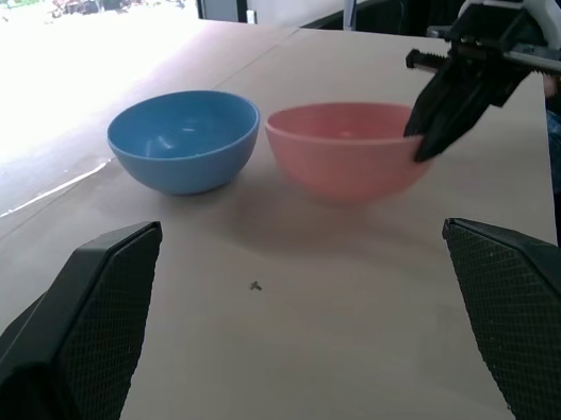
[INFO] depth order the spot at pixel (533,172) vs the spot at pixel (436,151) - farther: spot at pixel (533,172)
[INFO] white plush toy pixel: Not in frame
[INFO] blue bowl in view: Yes
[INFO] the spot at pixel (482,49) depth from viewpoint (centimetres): 25.2
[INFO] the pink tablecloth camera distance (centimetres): Pink tablecloth not found
